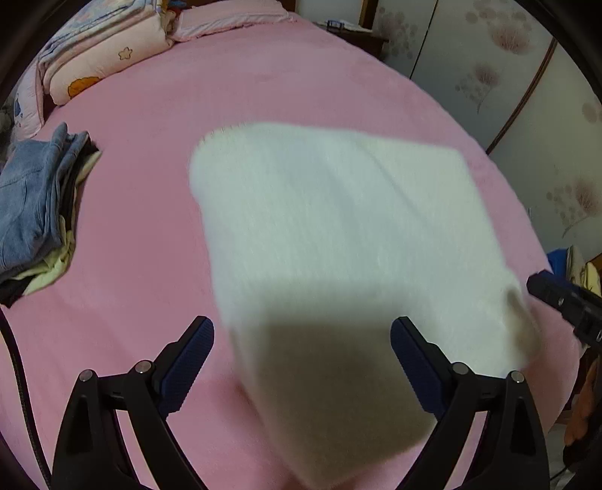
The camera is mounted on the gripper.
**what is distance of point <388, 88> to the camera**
I'd estimate 16.1 in.

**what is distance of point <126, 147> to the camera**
I'd estimate 11.1 in.

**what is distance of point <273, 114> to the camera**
I'd estimate 12.5 in.

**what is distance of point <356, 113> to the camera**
I'd estimate 13.2 in.

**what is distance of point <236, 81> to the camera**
I'd estimate 14.7 in.

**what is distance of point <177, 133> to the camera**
I'd estimate 11.5 in.

